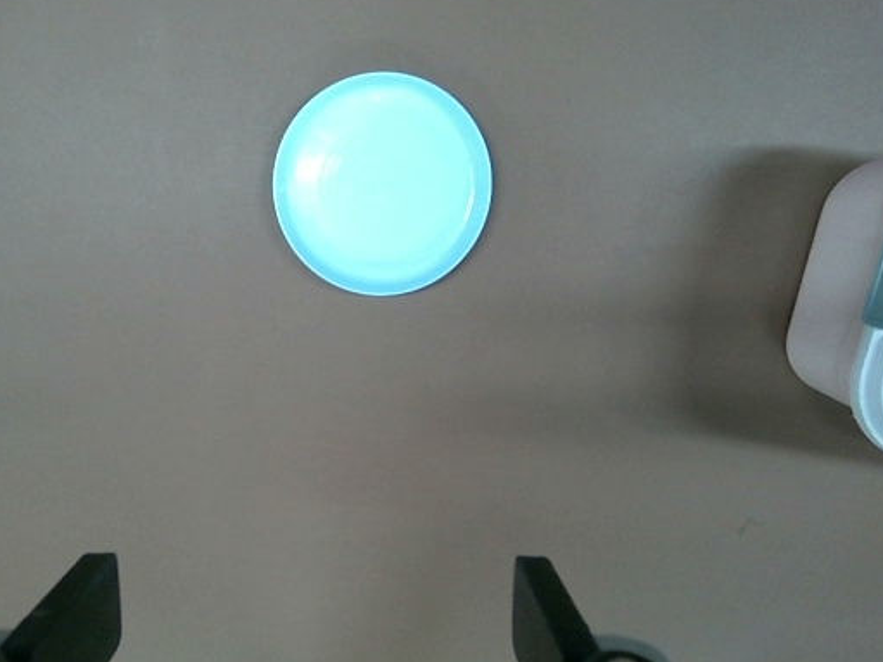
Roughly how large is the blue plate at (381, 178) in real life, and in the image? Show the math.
Real size ≈ 18.4 cm
Edge pixels: (382, 73), (382, 294)
Size in pixels = 294 - 73 = 221 px
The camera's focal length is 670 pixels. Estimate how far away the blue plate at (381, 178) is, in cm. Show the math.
Depth = focal length × real size / size in pixels = 670 × 18.4 / 221 = 55.8 cm
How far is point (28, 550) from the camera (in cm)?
66.9
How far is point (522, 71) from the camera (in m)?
0.559
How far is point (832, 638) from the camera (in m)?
0.631
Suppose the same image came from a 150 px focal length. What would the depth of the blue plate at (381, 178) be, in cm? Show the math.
Depth = focal length × real size / size in pixels = 150 × 18.4 / 221 = 12.5 cm
